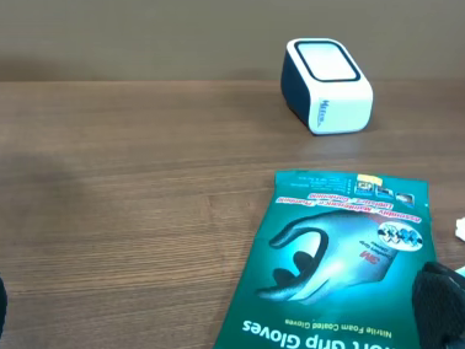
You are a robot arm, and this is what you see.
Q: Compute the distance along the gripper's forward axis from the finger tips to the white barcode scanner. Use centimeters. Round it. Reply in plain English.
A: Approximately 40cm.
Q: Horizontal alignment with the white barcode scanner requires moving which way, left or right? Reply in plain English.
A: For the white barcode scanner, it's right.
